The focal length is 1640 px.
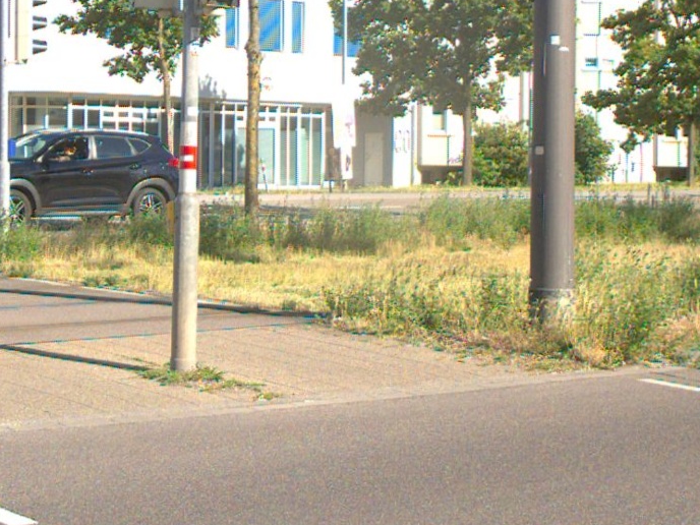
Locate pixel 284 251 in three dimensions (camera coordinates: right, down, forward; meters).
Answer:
(-0.82, -0.13, 20.70)

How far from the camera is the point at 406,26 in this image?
4736 cm

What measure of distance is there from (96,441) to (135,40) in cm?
3452

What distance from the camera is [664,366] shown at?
1184 centimetres

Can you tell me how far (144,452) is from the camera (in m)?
8.03

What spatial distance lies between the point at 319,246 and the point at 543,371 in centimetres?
1006

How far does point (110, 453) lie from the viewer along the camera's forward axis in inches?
314

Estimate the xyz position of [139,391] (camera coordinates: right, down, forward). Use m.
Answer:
(-1.26, 0.73, 9.84)

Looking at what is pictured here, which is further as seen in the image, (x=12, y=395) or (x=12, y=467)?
(x=12, y=395)

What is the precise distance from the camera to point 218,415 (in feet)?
30.2

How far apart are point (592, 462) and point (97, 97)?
44.5 meters

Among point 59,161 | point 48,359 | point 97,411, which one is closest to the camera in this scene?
point 97,411

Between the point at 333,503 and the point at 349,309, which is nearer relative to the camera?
the point at 333,503

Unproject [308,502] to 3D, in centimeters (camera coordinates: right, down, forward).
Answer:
(-18, 98, 716)

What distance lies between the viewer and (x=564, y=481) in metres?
7.76

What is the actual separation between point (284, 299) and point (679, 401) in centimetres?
505

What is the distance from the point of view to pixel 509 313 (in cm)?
1291

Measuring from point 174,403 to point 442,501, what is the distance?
2.72m

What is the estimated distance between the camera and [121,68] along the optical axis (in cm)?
4236

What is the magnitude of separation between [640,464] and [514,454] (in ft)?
1.98

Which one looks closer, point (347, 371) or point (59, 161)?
point (347, 371)

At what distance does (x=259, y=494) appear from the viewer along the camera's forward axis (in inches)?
282

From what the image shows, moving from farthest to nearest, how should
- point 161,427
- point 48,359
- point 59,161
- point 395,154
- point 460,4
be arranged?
1. point 395,154
2. point 460,4
3. point 59,161
4. point 48,359
5. point 161,427
